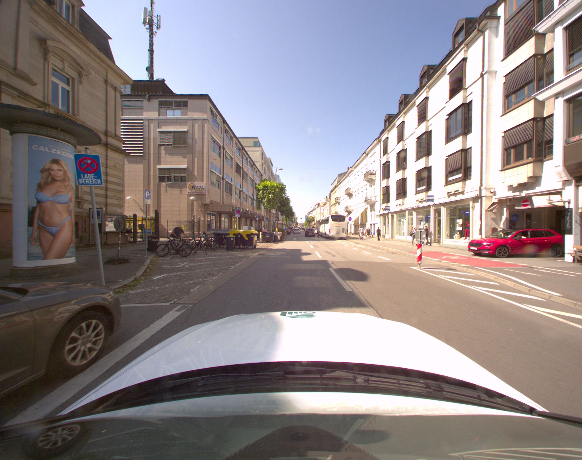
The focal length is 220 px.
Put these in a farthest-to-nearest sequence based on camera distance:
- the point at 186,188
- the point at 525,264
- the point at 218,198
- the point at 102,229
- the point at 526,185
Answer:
the point at 218,198, the point at 186,188, the point at 102,229, the point at 526,185, the point at 525,264

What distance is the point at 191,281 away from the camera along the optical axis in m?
6.43

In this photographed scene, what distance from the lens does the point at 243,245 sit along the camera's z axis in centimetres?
1684

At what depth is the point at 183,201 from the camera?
2621 cm

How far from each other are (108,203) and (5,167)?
245 inches

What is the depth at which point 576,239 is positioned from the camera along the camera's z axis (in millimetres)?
9868

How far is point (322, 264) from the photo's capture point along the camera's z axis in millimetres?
8834

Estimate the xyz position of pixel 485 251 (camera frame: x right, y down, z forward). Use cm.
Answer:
(1045, 126, 1196)

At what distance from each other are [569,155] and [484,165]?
4651mm

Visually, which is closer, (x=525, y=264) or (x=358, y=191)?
(x=525, y=264)

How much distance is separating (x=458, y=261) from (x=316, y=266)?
7.25 metres

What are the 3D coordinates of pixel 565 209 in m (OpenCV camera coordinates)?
(12.58, -0.86, 10.13)

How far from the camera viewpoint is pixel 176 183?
26.2 m

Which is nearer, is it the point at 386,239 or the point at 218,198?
the point at 386,239

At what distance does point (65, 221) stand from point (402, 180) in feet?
89.2

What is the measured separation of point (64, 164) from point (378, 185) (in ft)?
109

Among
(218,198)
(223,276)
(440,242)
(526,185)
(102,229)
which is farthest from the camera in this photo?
(218,198)

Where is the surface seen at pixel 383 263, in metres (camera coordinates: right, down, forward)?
(3.81, 1.47, 9.42)

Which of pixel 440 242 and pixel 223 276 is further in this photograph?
pixel 440 242

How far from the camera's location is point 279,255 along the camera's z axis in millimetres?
12240

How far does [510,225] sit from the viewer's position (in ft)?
46.6

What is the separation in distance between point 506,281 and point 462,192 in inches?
472

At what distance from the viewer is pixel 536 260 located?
33.7 ft
